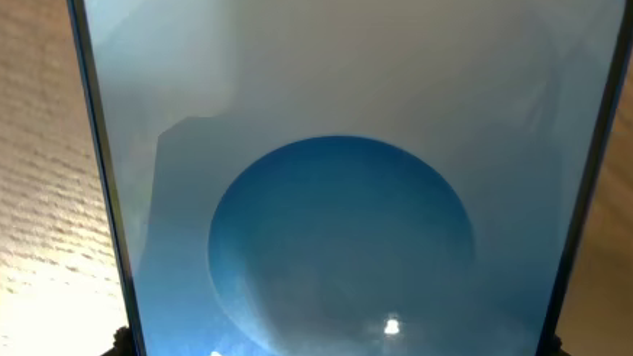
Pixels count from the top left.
Which is closer: the point at 54,353, the point at 390,177? Tell me briefly.
Answer:
The point at 390,177 is closer to the camera.
How far away does the point at 238,36 sit from the point where this was shot? In inches, please. Tell me briefly.
Answer:
Looks like 3 inches.
Work out how far the point at 7,97 is from the camera's viewpoint. In inches, please. Tell me briefly.
Answer:
I'd say 5 inches.
Where along the depth axis is the point at 587,84, counting from the camera? In inches, please. Tell me briefly.
Answer:
3 inches from the camera.
